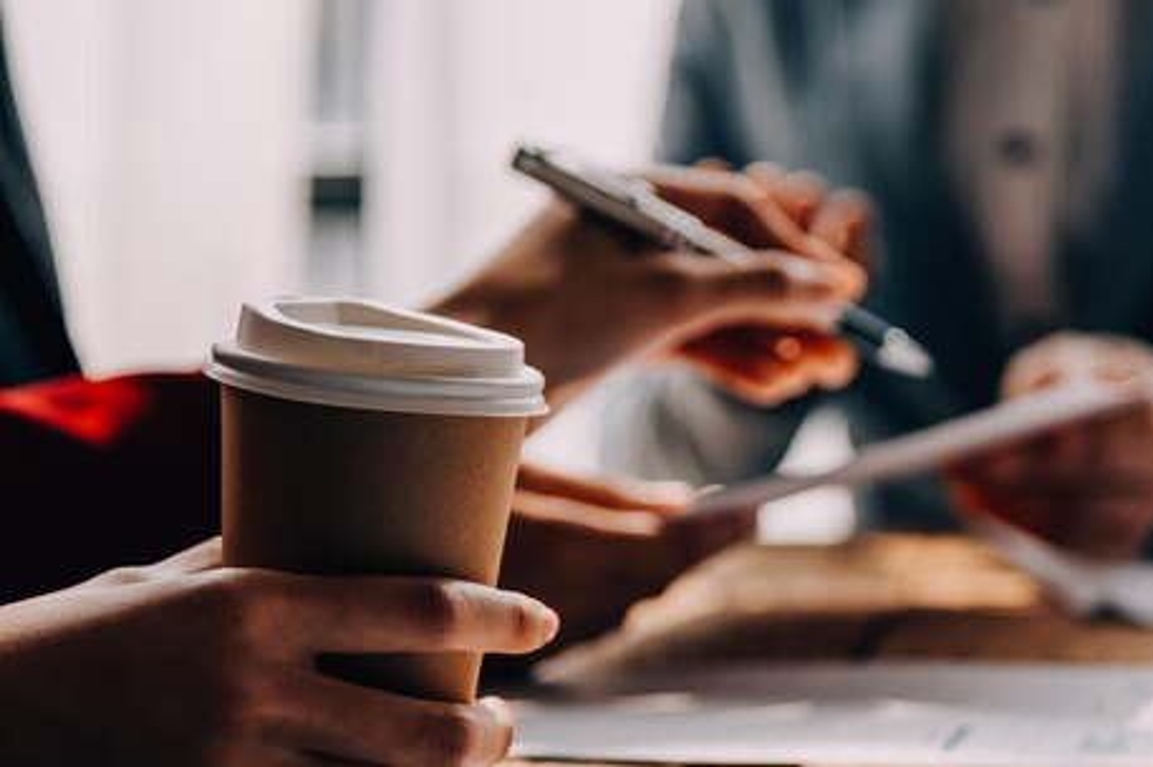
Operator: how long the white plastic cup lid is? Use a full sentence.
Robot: The estimated length of the white plastic cup lid is 83mm.
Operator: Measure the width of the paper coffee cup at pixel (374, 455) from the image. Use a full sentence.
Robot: A grasp on the paper coffee cup at pixel (374, 455) requires a jaw opening of about 89mm.
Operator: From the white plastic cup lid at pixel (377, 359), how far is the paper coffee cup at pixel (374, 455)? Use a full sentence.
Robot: Measured in 3D, the distance from the white plastic cup lid at pixel (377, 359) to the paper coffee cup at pixel (374, 455) is 27mm.
